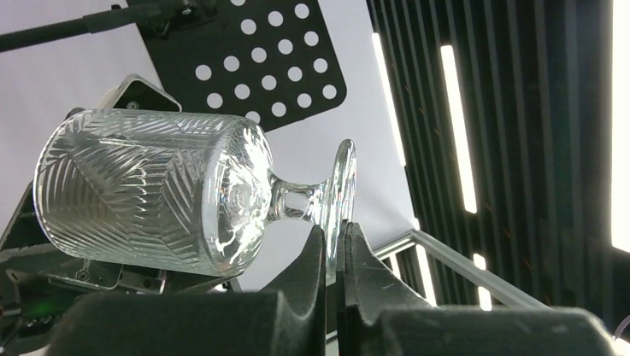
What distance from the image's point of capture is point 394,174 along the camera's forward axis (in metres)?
0.991

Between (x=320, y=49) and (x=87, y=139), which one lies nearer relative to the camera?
(x=87, y=139)

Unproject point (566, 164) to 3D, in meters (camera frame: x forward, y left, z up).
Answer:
(1.781, -1.274, 0.070)

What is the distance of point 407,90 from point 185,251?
9.619ft

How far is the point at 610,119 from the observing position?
1434mm

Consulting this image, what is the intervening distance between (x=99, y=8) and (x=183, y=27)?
0.289 m

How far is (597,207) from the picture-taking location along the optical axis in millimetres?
1702

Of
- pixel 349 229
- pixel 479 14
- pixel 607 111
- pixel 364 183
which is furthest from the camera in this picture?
pixel 479 14

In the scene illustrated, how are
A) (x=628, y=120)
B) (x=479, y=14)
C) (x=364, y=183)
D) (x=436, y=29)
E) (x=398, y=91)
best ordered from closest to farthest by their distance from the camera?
(x=364, y=183), (x=628, y=120), (x=479, y=14), (x=436, y=29), (x=398, y=91)

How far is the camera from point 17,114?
2.326 feet

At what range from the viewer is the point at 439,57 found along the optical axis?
2351 mm

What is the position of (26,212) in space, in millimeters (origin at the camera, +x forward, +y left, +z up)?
(202, 151, -18)

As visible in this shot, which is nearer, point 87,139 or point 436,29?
point 87,139

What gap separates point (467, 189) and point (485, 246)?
43.1 cm

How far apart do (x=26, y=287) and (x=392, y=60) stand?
9.777 ft

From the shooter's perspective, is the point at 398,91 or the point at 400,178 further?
the point at 398,91

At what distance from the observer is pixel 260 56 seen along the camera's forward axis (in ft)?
1.866

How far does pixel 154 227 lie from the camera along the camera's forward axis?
5.35 inches

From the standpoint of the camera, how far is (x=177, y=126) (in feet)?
0.471

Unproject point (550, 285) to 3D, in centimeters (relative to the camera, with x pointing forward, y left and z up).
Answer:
(206.4, -138.8, -63.4)

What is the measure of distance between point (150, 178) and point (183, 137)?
1.8 centimetres

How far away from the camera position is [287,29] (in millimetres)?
572

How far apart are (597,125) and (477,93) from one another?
27.25 inches
